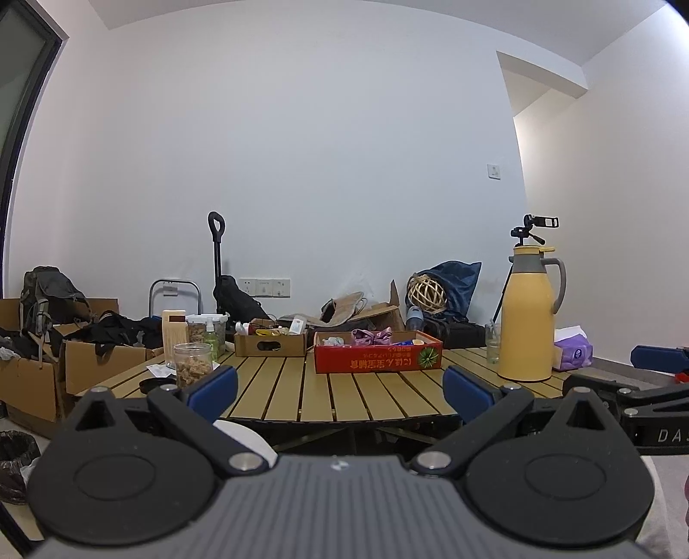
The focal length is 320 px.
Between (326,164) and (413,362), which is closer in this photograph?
(413,362)

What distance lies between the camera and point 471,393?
0.360ft

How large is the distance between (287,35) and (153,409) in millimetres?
2196

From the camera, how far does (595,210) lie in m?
1.935

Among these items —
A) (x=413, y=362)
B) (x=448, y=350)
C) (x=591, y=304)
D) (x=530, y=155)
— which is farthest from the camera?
(x=530, y=155)

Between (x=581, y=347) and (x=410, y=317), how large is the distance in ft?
2.206

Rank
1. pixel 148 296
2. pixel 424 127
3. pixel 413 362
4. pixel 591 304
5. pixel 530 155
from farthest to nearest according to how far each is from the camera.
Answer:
pixel 530 155 > pixel 591 304 > pixel 424 127 > pixel 148 296 > pixel 413 362

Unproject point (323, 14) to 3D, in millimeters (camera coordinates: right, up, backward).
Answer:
(-120, 1820, -1545)

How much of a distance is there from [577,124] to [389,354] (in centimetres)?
286.7

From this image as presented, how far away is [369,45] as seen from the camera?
1582 mm

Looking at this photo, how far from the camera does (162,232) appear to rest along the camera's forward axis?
147.9 centimetres

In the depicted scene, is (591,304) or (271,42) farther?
(591,304)

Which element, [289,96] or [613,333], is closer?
[289,96]

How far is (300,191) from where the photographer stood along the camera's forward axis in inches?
61.32

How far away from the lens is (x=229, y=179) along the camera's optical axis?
59.78 inches

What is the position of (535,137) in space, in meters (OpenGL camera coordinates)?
(2.025, 1.579, -2.625)

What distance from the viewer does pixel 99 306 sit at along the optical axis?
4.574 ft

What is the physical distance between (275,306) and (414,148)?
1.124m

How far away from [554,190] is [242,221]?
2.714 m

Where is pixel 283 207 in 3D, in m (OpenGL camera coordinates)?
(-0.288, 0.403, -1.551)

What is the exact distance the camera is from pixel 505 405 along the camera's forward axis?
81 millimetres

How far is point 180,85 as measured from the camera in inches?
57.63

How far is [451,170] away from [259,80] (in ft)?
3.980
